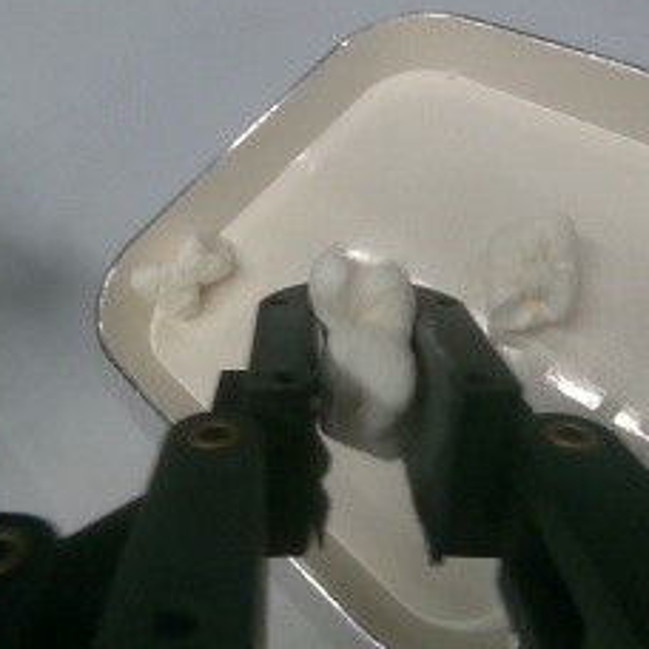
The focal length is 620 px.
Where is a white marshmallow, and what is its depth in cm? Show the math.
Location: (533, 246)
Opposite edges: (533, 220), (533, 328)
Apparent span = 328 - 220 = 108 px
Real span ≈ 2.6 cm
Distance from the camera = focal length × real span / apparent span = 620 × 2.6 / 108 = 14.9 cm
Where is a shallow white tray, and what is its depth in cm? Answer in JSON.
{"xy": [462, 129], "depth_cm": 19.2}
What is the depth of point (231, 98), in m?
0.238
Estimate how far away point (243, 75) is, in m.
0.242
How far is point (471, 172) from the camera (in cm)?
18.3
